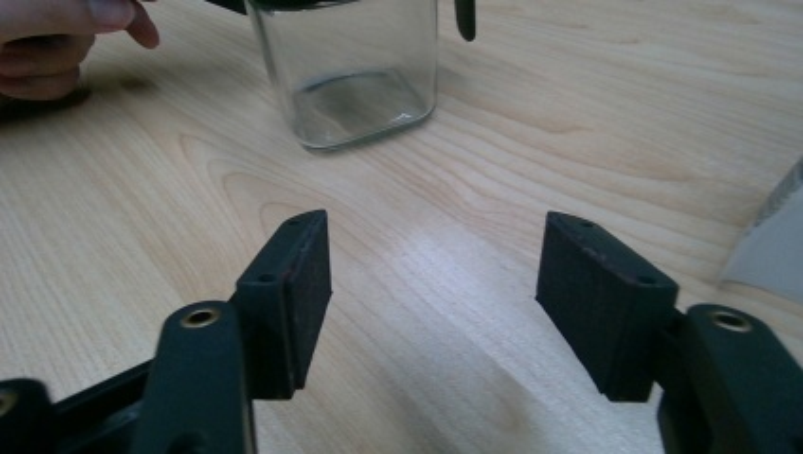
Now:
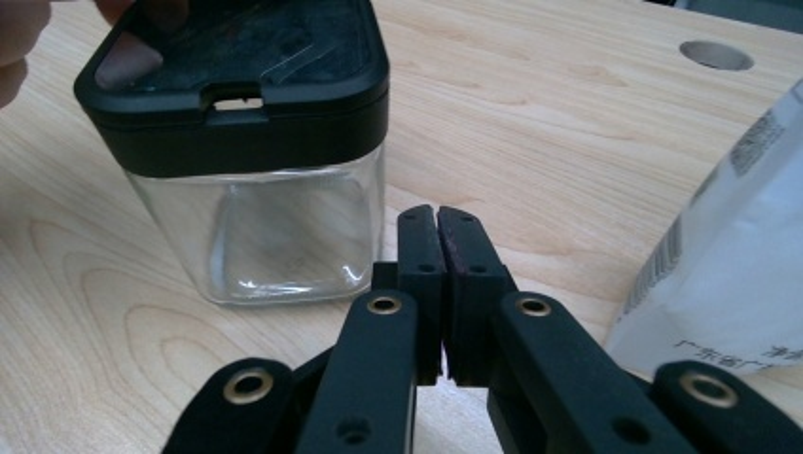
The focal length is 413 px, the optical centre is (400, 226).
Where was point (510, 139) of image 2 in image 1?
[621, 75]
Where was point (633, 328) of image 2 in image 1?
[766, 237]
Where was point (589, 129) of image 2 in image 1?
[712, 66]
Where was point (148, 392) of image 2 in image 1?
hidden
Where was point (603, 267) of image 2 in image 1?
[725, 194]
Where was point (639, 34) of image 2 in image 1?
out of view
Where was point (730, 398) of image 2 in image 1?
on the gripper
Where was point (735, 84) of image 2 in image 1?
out of view
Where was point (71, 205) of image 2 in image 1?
[211, 123]
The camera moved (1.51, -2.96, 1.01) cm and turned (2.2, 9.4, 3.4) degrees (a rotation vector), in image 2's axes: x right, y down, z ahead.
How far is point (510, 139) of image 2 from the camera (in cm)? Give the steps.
Match in image 1: (621, 75)
Lens distortion: small
With the camera's turn undone = (621, 75) rotated by (-2.2, -9.4, -3.4) degrees = (530, 92)
Parallax in y = 92 - 139 = -47 px
Pixels from centre = 92 - 226 = -134 px
Depth = (focal length × move down - pixels from centre × move ahead) / parallax = (413 × (-2.96) - (-134) × 1.01) / (-47) = (-1222.48 - (-135.34)) / (-47) = -1087.14 / (-47) = 23.1 cm
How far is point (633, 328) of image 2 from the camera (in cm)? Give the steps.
Match in image 1: (766, 237)
Lens distortion: small
With the camera's turn undone = (766, 237) rotated by (-2.2, -9.4, -3.4) degrees = (660, 233)
Parallax in y = 233 - 328 = -95 px
Pixels from centre = 233 - 226 = 7 px
Depth = (focal length × move down - pixels from centre × move ahead) / parallax = (413 × (-2.96) - 7 × 1.01) / (-95) = (-1222.48 - 7.07) / (-95) = -1229.55 / (-95) = 12.9 cm
